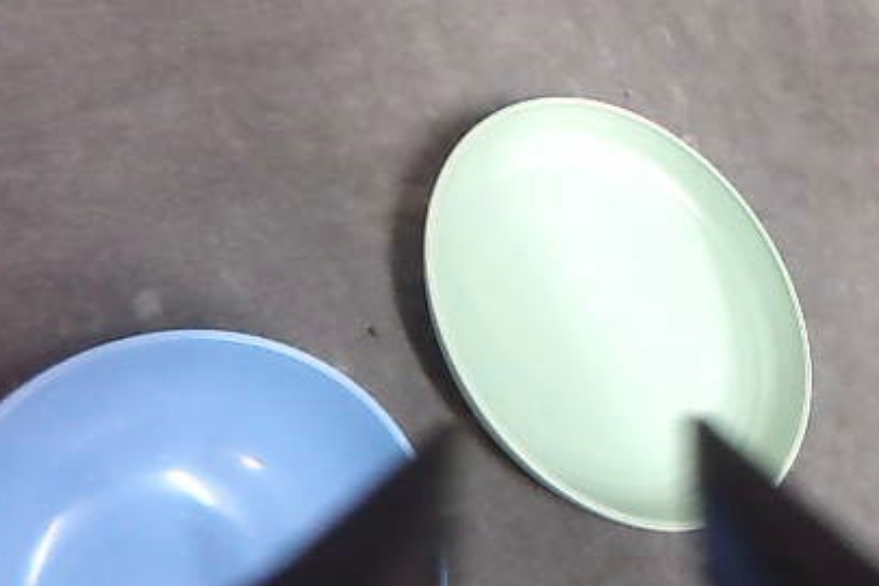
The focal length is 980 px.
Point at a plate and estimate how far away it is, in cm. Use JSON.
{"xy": [606, 298], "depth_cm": 43.9}
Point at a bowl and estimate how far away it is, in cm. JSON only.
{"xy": [131, 534], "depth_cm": 29.4}
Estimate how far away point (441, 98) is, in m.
0.452
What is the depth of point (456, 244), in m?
0.401
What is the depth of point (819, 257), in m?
0.554
